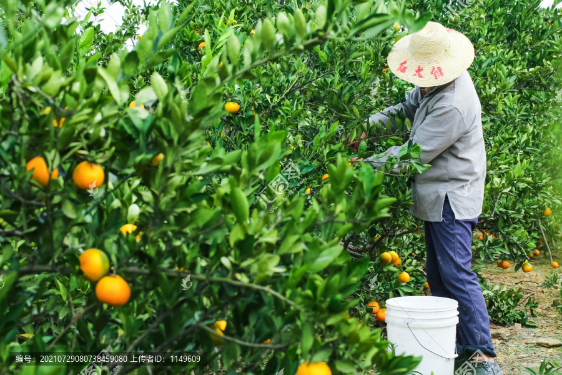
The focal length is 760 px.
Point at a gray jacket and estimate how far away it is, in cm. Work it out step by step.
Position in the image: (444, 149)
Endpoints: (439, 87), (455, 218)
Size in the image = sqrt((455 - 439)^2 + (218 - 87)^2) = 132 px
True size: about 58.8 cm
Depth = focal length * true size / size in the image = 760 * 58.8 / 132 = 338.5 cm
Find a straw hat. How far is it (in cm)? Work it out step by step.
Position in the image: (431, 55)
Endpoints: (388, 63), (473, 48)
Size in the image = sqrt((473 - 388)^2 + (63 - 48)^2) = 86 px
True size: about 38.9 cm
Depth = focal length * true size / size in the image = 760 * 38.9 / 86 = 343.8 cm
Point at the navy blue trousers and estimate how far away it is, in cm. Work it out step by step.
Position in the image: (458, 279)
Endpoints: (445, 197), (476, 349)
Size in the image = sqrt((476 - 445)^2 + (349 - 197)^2) = 155 px
True size: about 69.3 cm
Depth = focal length * true size / size in the image = 760 * 69.3 / 155 = 339.8 cm
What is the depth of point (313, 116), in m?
3.472
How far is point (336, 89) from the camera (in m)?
3.291
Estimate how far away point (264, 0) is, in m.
3.938
